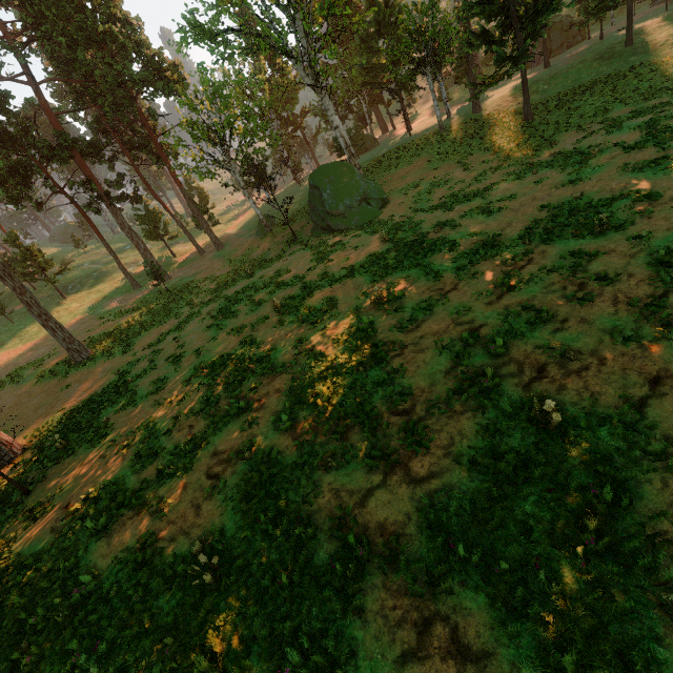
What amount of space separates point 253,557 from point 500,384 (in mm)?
7295

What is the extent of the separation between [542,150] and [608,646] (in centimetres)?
2786

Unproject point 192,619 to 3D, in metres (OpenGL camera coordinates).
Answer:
(-2.98, -5.89, -7.00)

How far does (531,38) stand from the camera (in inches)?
1010

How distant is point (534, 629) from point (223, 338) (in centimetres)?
1722

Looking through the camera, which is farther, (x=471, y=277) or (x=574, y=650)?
(x=471, y=277)

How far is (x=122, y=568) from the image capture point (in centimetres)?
881

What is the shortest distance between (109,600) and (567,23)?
62295 mm

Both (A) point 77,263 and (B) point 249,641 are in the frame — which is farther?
(A) point 77,263

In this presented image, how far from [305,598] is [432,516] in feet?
9.65

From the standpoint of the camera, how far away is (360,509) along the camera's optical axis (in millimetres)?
7586

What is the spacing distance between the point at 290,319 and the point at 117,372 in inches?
514

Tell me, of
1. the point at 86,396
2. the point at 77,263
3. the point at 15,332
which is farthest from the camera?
the point at 77,263

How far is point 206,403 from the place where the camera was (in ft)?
44.3

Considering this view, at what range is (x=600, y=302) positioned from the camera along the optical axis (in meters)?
9.85

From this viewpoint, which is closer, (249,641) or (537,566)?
(537,566)

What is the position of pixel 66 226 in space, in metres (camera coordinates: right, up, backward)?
(-55.21, 22.49, -68.88)

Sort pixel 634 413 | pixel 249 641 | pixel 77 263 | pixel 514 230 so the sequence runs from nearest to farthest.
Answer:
pixel 249 641
pixel 634 413
pixel 514 230
pixel 77 263

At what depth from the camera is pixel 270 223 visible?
37969 millimetres

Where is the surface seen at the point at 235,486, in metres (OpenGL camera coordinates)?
(-2.87, -4.24, -9.52)

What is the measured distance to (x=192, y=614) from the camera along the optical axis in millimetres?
7094

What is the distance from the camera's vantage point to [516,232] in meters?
16.1

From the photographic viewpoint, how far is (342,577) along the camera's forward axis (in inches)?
255
